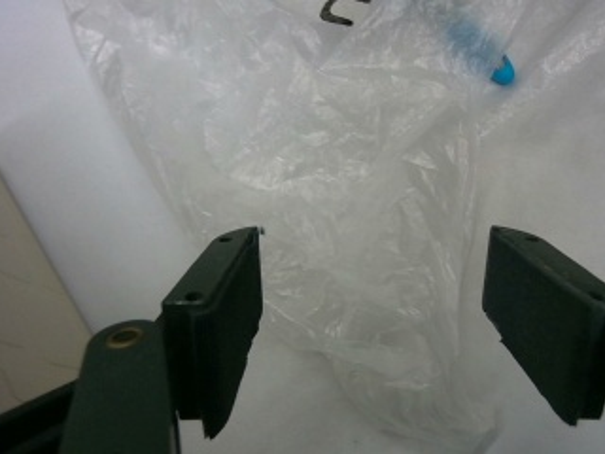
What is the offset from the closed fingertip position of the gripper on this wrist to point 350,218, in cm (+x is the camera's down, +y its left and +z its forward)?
(-1.1, -0.1, 6.4)

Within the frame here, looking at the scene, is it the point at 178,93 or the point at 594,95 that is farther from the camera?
the point at 178,93

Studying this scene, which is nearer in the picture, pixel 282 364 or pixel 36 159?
pixel 282 364

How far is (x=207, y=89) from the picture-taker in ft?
0.75

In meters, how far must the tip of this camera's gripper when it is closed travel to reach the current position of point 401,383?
0.06

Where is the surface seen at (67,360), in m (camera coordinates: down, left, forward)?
(0.046, 0.081, 0.149)

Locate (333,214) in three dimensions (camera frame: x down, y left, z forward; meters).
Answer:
(-0.005, -0.014, 0.179)

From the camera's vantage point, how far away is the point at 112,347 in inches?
2.61

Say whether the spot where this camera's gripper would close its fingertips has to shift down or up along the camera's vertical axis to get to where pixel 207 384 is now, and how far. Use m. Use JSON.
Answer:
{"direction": "down", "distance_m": 0.019}

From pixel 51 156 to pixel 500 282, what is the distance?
0.24 metres

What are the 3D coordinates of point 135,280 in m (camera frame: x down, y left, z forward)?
(0.024, 0.074, 0.191)

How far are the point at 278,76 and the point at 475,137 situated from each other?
0.353 ft

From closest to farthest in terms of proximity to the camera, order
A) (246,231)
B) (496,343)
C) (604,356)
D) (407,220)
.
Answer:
1. (604,356)
2. (246,231)
3. (496,343)
4. (407,220)

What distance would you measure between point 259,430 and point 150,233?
103 mm

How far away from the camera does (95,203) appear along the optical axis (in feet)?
0.71

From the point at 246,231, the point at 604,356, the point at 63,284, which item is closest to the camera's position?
the point at 604,356

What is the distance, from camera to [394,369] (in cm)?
14.6

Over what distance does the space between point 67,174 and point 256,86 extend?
4.40 inches

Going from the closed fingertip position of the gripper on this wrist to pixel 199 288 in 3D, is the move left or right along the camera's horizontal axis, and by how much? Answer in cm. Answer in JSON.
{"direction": "left", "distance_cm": 3.8}

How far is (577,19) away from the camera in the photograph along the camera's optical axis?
0.623 feet

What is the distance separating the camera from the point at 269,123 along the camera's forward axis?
0.21 metres

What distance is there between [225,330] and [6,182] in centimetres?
22.6

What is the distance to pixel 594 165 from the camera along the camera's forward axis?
0.518 feet

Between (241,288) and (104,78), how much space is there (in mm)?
225

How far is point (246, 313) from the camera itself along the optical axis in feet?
0.29

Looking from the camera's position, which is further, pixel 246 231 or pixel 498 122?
pixel 498 122

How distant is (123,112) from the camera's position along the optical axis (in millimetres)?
240
